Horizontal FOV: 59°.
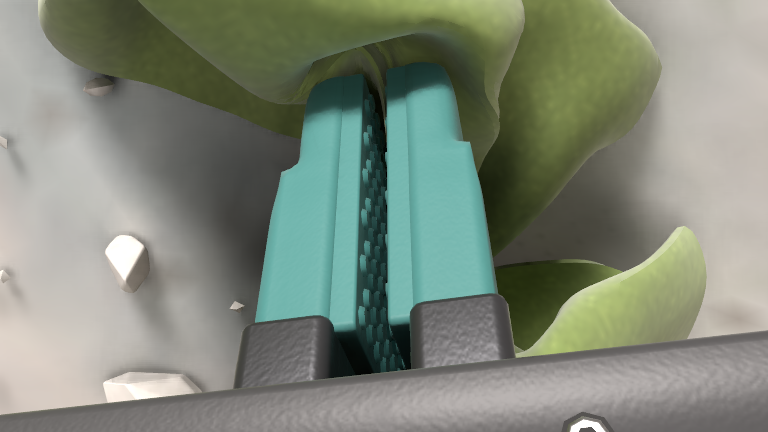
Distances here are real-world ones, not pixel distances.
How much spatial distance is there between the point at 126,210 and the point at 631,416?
12.5 centimetres

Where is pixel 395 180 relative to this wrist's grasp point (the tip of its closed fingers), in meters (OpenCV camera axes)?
(-0.001, 0.008, -0.033)

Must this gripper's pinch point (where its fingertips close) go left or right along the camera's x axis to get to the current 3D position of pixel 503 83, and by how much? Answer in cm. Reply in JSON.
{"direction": "right", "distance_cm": 2.0}

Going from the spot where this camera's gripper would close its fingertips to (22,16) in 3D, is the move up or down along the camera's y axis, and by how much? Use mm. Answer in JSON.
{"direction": "up", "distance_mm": 27}

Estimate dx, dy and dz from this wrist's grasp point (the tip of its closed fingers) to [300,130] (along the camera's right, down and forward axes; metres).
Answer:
(-0.020, -0.005, 0.012)

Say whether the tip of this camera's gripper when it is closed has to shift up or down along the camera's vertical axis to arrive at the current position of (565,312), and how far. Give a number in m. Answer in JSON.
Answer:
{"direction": "down", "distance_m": 0.030}

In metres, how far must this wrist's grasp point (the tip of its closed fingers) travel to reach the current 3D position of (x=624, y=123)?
0.046

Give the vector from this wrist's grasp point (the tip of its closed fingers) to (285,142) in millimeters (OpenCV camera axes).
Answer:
(-24, -3, 17)

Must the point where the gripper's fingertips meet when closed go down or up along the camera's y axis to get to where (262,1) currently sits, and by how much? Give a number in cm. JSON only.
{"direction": "up", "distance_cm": 1.8}

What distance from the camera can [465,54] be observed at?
0.110 m

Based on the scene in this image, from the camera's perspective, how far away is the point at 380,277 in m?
0.102

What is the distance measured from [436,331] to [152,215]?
0.098 metres

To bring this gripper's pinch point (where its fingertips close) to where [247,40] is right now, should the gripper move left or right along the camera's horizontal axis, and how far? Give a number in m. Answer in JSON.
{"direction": "left", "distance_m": 0.023}

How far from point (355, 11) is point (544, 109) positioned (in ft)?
0.155

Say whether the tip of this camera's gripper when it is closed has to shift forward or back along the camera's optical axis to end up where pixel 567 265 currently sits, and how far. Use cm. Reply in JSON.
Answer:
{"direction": "forward", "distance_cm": 2.3}

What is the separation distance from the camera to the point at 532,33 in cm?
12.5

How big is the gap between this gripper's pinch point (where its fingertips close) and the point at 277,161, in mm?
32

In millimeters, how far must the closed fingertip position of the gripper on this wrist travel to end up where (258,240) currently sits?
45

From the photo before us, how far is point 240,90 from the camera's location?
0.140 meters

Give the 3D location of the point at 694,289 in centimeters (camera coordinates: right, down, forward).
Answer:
(6.4, 1.5, 14.0)
